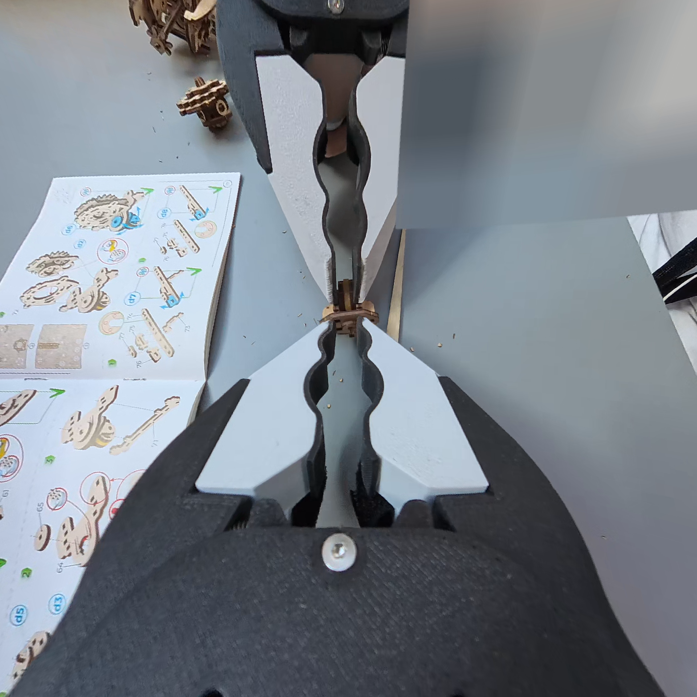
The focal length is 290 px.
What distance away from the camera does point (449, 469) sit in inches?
2.66

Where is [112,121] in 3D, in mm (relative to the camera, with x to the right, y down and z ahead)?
(-192, -185, 238)

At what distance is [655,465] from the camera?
144 millimetres

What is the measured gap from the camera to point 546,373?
16.1cm

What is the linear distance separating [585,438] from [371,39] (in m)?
0.207

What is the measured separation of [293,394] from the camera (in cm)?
8.9

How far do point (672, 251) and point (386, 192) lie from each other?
26.1 cm

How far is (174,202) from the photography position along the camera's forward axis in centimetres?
20.8

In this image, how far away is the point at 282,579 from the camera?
47mm

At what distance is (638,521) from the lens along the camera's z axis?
0.137 meters

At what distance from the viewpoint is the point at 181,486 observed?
0.065m

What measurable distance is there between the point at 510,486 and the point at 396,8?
0.170 metres

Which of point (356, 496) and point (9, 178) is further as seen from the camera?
point (9, 178)

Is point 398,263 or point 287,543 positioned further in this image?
point 398,263

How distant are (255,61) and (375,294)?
0.116 metres

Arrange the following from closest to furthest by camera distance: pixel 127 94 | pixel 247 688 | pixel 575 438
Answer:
pixel 247 688 → pixel 575 438 → pixel 127 94

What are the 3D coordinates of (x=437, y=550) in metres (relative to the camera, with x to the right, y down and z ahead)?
(0.015, 0.035, 0.050)

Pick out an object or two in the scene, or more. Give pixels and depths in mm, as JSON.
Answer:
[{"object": "thin wooden strip", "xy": [395, 286], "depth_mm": 178}, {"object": "open instruction booklet", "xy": [113, 283], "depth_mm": 184}, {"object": "grey table", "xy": [528, 377], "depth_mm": 160}]
